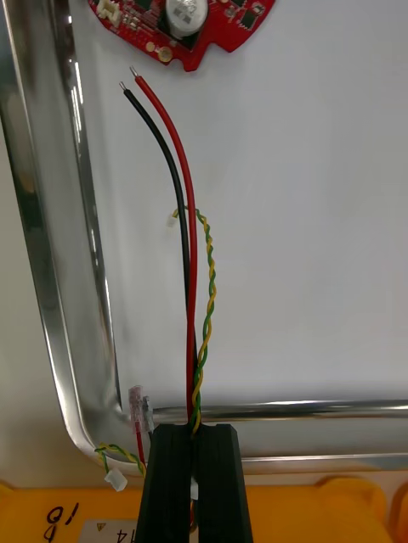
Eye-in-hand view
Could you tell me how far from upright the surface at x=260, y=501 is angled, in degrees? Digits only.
5
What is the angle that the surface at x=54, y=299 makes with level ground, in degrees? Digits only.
6
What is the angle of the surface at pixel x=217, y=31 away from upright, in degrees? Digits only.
78
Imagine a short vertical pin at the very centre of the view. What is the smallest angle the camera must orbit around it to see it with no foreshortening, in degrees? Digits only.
73
